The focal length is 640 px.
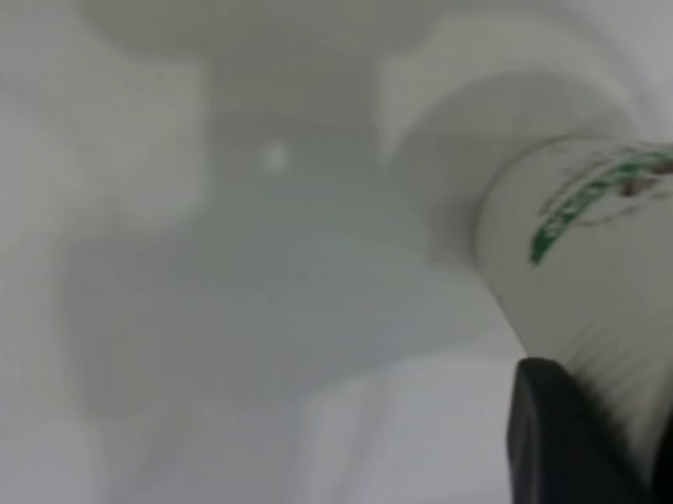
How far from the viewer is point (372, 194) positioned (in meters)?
0.207

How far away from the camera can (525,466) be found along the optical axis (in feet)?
0.377

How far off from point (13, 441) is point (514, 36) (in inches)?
8.05

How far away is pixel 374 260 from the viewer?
21.3 cm

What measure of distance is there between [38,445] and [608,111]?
0.701 feet

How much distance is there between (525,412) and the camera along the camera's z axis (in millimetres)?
116

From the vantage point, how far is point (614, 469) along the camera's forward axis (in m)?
0.087

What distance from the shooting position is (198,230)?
0.663ft

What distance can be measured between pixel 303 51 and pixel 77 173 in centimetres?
7.6

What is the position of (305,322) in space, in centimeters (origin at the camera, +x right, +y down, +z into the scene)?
(-1.3, 2.1, 21.5)

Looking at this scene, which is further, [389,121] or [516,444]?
[389,121]

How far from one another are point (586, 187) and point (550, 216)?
0.033 feet

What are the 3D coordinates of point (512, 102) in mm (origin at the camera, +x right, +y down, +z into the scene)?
(53, -50, 205)

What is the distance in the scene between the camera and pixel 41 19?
18.1cm

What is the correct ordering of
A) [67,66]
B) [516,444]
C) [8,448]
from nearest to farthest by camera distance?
[516,444], [67,66], [8,448]

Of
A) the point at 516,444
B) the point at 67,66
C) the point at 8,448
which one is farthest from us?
the point at 8,448

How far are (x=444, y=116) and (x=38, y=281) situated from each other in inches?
5.34

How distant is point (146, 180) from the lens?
0.196m

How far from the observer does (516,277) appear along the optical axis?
158 millimetres

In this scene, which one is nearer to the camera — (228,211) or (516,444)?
(516,444)

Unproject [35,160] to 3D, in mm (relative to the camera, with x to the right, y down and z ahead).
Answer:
(-90, -29, 190)

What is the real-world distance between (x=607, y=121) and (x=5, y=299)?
19.7cm
